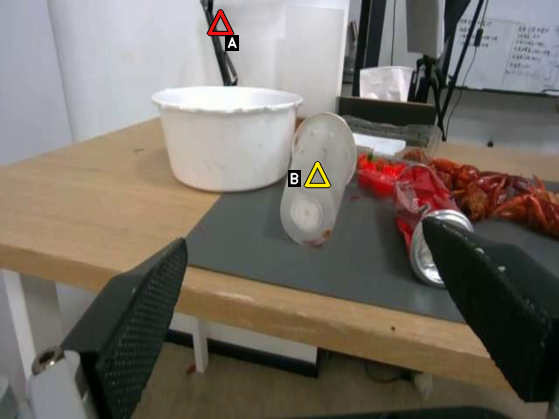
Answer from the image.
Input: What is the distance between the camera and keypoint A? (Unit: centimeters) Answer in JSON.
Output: {"result_cm": 79.9}
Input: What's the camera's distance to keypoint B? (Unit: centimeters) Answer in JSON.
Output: {"result_cm": 29.1}
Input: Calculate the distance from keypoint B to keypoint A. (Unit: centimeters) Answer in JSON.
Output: {"result_cm": 66.2}
